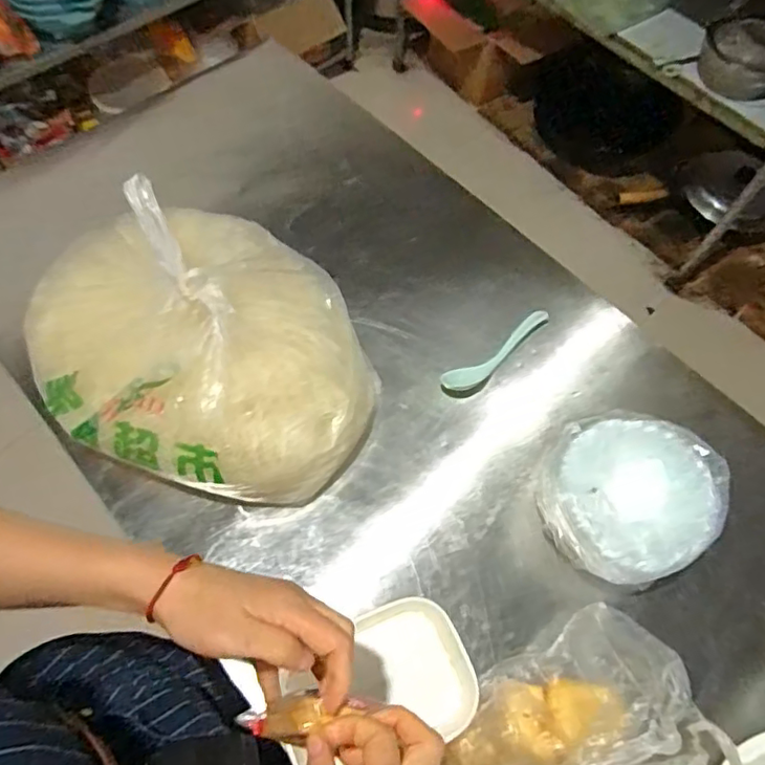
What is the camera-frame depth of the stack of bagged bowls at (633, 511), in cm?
60.8
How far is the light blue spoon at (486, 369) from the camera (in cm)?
71.4
